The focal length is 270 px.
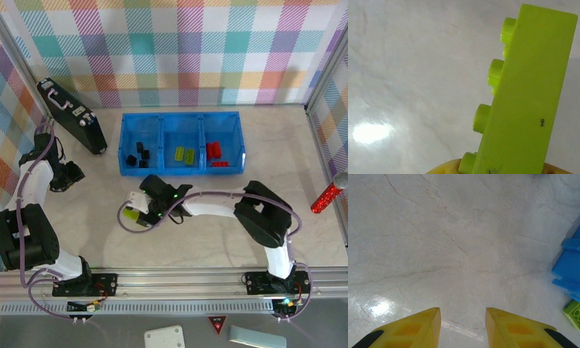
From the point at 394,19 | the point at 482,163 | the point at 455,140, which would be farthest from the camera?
the point at 394,19

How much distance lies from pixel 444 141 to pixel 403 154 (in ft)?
0.07

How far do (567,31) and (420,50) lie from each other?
0.10m

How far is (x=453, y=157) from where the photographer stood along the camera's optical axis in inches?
5.60

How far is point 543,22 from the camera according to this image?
0.08 m

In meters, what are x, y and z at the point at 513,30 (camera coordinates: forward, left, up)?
(0.083, -0.016, 0.018)

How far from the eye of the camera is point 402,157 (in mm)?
148

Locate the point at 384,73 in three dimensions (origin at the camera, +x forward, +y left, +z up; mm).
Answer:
(160, 45, 8)

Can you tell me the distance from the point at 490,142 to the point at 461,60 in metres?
0.08

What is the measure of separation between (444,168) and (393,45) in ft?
0.32

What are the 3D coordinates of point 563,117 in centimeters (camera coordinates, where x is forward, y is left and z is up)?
(13.4, -5.2, -1.6)

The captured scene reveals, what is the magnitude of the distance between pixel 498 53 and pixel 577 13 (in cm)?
5.0

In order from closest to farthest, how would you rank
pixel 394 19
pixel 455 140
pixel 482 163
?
pixel 482 163 → pixel 455 140 → pixel 394 19

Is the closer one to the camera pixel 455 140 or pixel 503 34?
pixel 503 34

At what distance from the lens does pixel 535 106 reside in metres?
0.08

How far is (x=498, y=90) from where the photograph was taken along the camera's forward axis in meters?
0.08

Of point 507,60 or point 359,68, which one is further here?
point 359,68

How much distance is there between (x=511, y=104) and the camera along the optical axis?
3.09 inches

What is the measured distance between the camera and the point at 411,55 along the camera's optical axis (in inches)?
6.24

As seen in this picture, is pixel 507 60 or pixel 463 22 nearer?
pixel 507 60

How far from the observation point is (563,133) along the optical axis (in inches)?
5.21

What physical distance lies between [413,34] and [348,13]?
0.150 ft

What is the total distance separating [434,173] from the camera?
0.277ft
